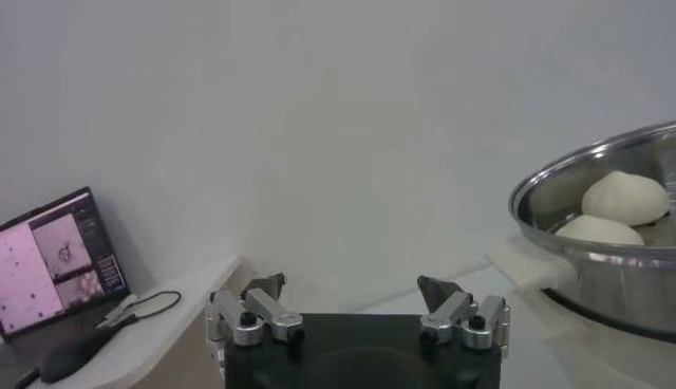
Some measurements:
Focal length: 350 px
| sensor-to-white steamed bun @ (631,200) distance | 36.5 centimeters |
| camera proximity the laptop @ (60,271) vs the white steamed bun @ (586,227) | the white steamed bun |
